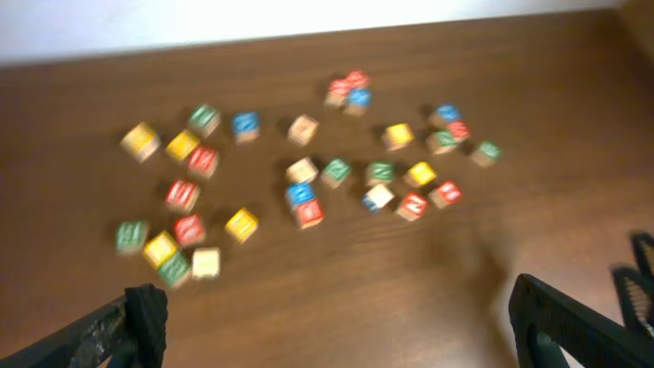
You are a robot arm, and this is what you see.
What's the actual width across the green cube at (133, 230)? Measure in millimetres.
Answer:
About 35mm, judging by the image.
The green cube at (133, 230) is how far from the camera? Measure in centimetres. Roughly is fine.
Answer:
Depth: 43cm.
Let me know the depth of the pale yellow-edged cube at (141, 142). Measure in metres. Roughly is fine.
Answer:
Looks like 0.48m.
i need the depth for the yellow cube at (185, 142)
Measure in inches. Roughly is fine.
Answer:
Close to 19in.
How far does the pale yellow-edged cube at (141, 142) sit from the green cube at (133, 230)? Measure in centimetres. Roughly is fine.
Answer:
Just about 13cm.
